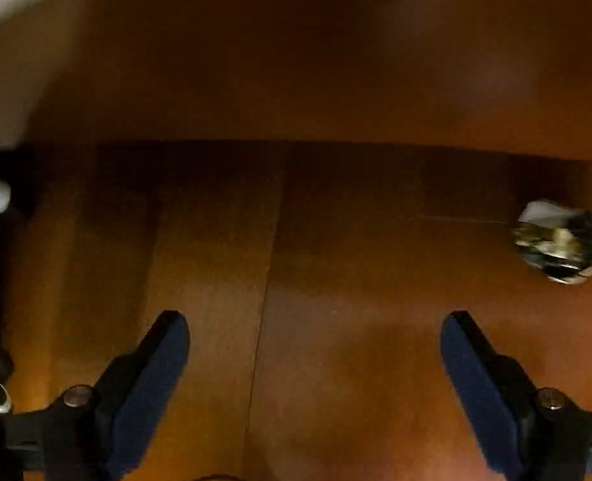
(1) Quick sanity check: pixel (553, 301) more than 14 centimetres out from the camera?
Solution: yes
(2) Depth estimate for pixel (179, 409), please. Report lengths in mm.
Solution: roughly 324 millimetres
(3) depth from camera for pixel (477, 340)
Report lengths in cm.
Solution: roughly 9.3 centimetres
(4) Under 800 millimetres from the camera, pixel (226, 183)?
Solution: yes
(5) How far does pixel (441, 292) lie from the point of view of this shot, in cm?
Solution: roughly 30.3 centimetres
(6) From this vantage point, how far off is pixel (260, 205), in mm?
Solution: roughly 353 millimetres
